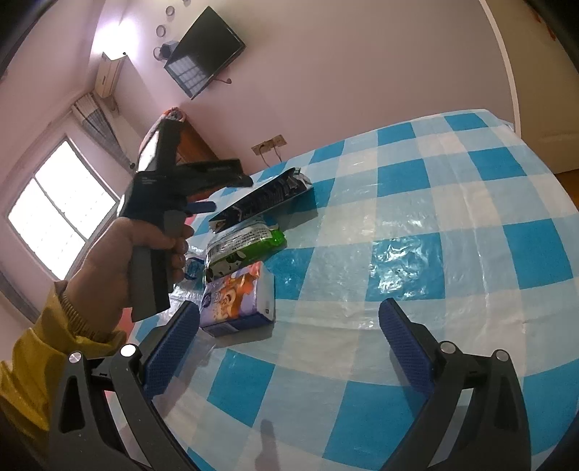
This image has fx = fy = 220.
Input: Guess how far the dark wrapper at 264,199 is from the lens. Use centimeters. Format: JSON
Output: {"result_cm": 26}
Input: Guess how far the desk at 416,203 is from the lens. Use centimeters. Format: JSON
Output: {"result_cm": 18}
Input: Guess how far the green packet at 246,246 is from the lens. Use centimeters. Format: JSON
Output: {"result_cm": 23}
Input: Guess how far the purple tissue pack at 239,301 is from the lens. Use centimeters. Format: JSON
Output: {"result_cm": 18}
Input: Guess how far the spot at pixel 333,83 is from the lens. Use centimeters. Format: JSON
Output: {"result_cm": 106}
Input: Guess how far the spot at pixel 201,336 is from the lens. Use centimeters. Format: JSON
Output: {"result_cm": 21}
